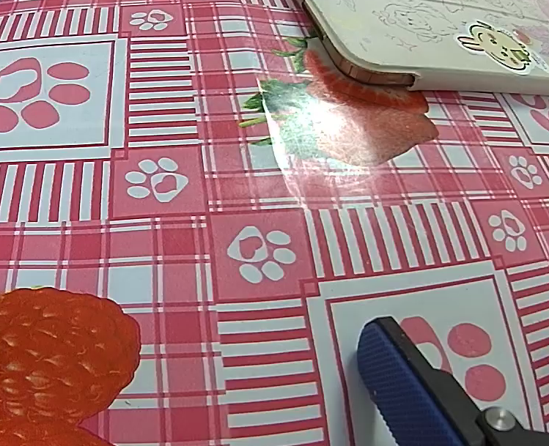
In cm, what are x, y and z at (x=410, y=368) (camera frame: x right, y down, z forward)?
(3.1, 3.1, 9.2)

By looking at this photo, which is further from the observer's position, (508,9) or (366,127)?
(508,9)

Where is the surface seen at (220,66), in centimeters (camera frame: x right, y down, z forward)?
(-2.0, -6.3, 17.2)

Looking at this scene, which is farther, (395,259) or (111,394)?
(395,259)

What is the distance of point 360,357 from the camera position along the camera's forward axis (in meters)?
0.12

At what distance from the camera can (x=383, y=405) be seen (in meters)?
0.10

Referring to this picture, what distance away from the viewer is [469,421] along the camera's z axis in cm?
7.4

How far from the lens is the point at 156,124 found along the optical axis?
14.9 centimetres

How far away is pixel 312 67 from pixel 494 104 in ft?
0.31

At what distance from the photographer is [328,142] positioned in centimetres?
15.9

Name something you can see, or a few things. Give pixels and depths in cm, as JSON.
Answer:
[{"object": "counter", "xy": [46, 209], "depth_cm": 12.3}]

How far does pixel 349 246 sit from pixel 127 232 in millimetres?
66

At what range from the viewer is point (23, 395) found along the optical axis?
0.308ft

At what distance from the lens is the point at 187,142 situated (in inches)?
5.81

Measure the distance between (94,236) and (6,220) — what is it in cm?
2.9

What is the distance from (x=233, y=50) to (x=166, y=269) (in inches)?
4.08

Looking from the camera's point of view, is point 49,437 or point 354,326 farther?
point 354,326

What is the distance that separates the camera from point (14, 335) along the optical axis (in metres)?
0.10
